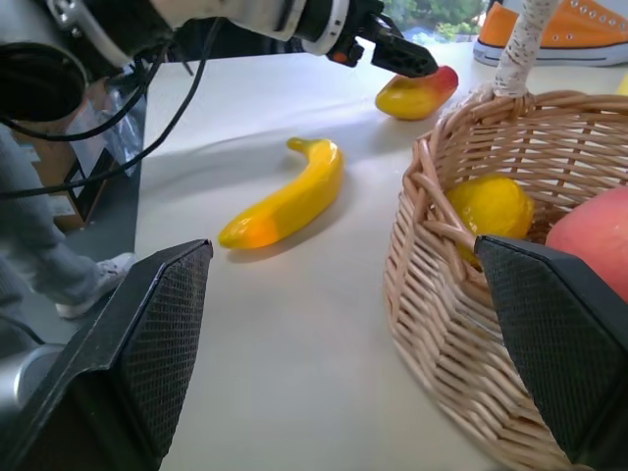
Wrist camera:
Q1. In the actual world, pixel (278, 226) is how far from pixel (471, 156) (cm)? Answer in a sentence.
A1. Measured in 3D, the distance from pixel (278, 226) to pixel (471, 156) is 13.5 cm.

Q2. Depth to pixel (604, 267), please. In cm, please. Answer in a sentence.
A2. Pixel (604, 267) appears at a camera distance of 20.0 cm.

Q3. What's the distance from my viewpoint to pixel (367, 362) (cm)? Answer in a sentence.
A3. From the lens, pixel (367, 362) is about 21.1 cm away.

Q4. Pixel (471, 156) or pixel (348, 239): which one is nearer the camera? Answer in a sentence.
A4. Weighing pixel (471, 156) against pixel (348, 239) for camera distance, the nearer is pixel (471, 156).

